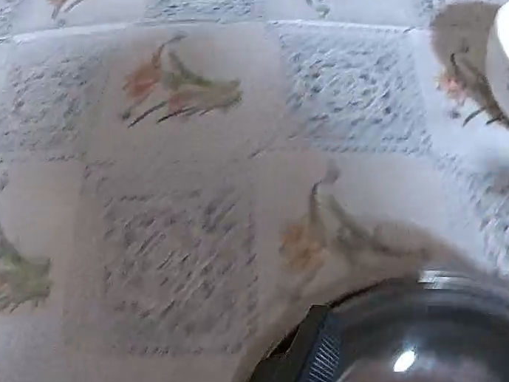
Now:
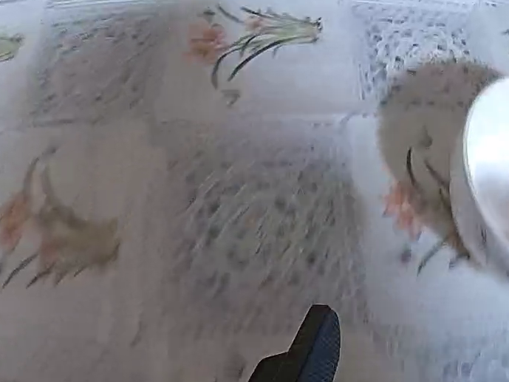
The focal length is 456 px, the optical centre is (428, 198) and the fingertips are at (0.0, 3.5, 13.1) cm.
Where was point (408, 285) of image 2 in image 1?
[457, 132]
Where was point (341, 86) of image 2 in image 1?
[401, 11]
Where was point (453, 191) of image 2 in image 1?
[488, 68]
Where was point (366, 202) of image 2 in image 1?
[425, 80]
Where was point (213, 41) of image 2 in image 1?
out of view
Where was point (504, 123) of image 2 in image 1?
out of view
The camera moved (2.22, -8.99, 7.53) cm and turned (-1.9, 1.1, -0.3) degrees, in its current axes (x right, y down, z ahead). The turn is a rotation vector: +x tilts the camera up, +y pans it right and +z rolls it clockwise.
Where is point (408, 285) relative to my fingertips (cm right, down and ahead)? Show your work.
Match in image 1: (457, 132)
Lens distortion: small
With the camera's turn undone = (457, 132) rotated by (1.9, -1.1, 0.3) degrees = (449, 117)
Disparity in y = 117 − 285 = -168 px
Pixels from centre = 117 − 198 = -81 px
Depth = (focal length × move down − pixels from centre × move ahead) / disparity = (456 × (-8.99) − (-81) × 7.53) / (-168) = (-4099.44 − (-609.93)) / (-168) = -3489.51 / (-168) = 20.8 cm
Right of the camera = (x − centre x) × depth / focal length = (408 − 428) × 20.8 / 456 = -0.9 cm
Down from the camera = (y − centre y) × depth / focal length = (285 − 198) × 20.8 / 456 = 4.0 cm
Offset = (right, down, depth) − fingertips = (-0.9, 4.0, 20.8) − (0.0, 3.5, 13.1) = (-0.9, 0.5, 7.7) cm
Between the fingers? no
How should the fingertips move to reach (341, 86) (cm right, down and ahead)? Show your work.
Match in image 1: (401, 11)
Lens distortion: too large to triangulate
Estimated depth ≈ 24.1 cm
Right of the camera ≈ -4.8 cm
Down from the camera ≈ -6.2 cm
Offset = (right, down, depth) − fingertips = (-4.8, -6.2, 24.1) − (0.0, 3.5, 13.1) = (-4.8, -9.7, 11.0) cm
Between the fingers? no
